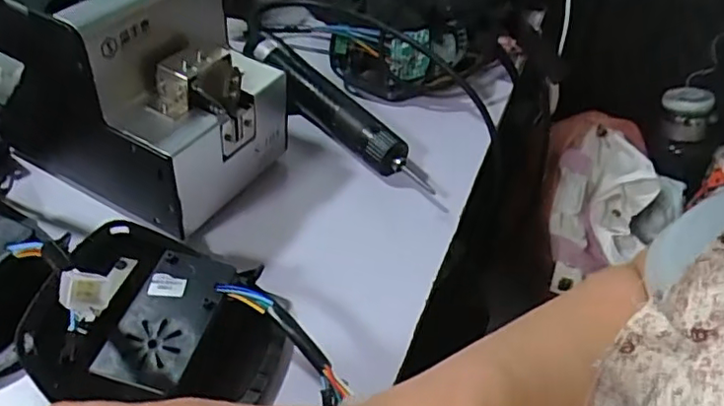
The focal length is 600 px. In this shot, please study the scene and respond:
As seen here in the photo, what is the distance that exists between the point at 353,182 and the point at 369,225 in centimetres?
5.2

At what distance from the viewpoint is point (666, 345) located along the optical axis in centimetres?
21.8

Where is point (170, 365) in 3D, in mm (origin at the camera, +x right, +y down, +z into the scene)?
(-101, 85, 315)

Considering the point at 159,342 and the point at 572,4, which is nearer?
the point at 159,342

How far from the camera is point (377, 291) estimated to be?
0.40m

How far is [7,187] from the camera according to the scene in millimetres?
451

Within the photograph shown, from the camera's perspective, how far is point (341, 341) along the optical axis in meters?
0.37

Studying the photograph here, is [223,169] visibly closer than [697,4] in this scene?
Yes

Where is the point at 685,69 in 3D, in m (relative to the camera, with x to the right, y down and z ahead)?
(0.555, -0.230, 1.029)

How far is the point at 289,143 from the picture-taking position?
1.690 feet

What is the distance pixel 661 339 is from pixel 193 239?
1.014 ft

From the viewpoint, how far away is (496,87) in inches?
24.15

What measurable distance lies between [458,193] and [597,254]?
14.03 inches

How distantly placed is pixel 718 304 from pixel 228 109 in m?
0.32

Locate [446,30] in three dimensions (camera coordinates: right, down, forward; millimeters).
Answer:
(88, -180, 623)

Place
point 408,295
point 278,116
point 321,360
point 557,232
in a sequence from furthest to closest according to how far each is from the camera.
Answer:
point 557,232 > point 278,116 > point 408,295 > point 321,360

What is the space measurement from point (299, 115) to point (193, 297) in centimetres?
24.2

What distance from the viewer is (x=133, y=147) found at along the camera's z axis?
0.38 meters

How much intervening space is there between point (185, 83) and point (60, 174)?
0.477 ft

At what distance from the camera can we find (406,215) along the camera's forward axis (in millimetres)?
468

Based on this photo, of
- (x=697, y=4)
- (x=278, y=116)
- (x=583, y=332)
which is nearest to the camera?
(x=583, y=332)

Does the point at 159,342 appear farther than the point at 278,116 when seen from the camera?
No

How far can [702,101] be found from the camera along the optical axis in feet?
2.78
